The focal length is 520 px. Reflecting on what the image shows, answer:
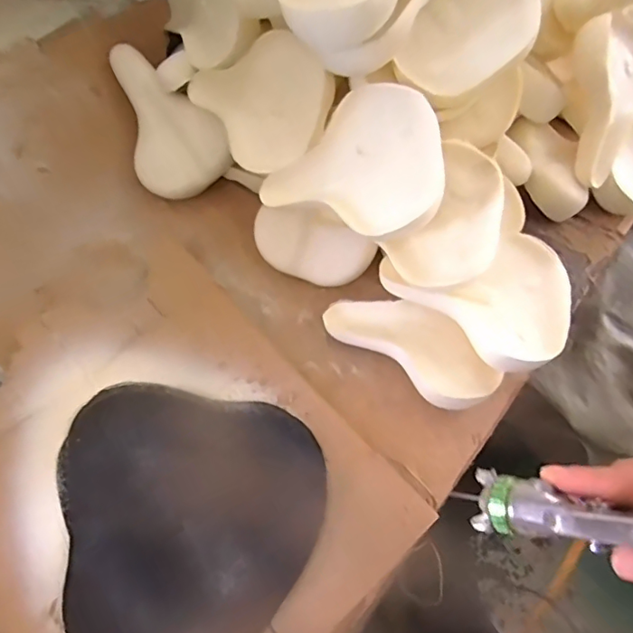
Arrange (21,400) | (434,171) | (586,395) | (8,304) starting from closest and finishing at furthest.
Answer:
(434,171) → (21,400) → (8,304) → (586,395)

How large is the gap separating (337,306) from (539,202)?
0.434 metres

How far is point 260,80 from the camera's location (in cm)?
74.3

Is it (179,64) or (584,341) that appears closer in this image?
(179,64)

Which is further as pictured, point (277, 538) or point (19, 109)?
point (19, 109)

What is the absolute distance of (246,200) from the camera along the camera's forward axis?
2.997ft

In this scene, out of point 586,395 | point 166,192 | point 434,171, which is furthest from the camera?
point 586,395

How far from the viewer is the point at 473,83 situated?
0.753m

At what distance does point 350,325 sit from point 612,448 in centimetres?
71.1

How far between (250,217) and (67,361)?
1.200 ft

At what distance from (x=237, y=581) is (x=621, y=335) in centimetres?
90.3

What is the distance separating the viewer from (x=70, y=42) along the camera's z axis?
84.8cm

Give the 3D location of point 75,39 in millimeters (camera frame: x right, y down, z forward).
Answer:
(-392, -451, 852)

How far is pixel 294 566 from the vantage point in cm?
65.3

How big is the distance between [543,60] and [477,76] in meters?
0.389

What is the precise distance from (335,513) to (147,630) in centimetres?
26.1

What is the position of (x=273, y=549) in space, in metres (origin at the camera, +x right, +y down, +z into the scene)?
(-0.054, 0.292, 0.658)

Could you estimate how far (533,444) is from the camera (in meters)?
1.320

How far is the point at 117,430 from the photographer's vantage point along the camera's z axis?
725 millimetres

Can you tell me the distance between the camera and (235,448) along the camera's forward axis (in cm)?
69.8

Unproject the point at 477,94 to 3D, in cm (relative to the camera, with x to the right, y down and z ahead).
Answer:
(23.5, -32.3, 76.2)

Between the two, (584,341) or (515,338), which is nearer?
(515,338)

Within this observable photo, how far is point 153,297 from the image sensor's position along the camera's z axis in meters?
0.837
